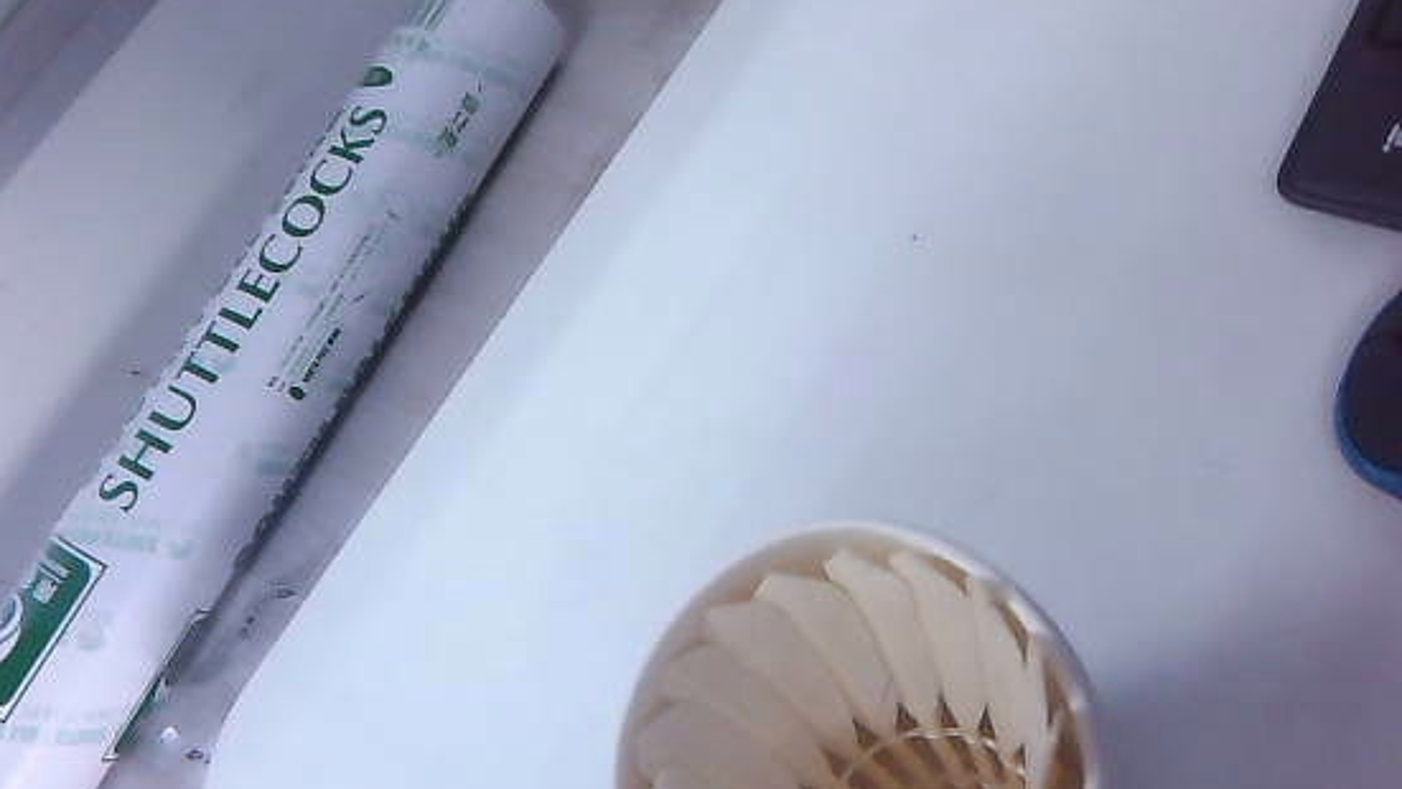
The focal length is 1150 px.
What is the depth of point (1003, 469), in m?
0.279
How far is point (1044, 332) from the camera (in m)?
0.291
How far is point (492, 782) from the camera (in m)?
0.308
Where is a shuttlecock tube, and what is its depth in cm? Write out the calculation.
Position in the image: (8, 759)
Opposite edges: (174, 361), (312, 449)
Size in pixels = √((312 - 174)² + (449 - 361)²) = 164 px
Physical size ≈ 6.3 cm
Distance = focal length × physical size / size in pixels = 1150 × 6.3 / 164 = 44.2 cm
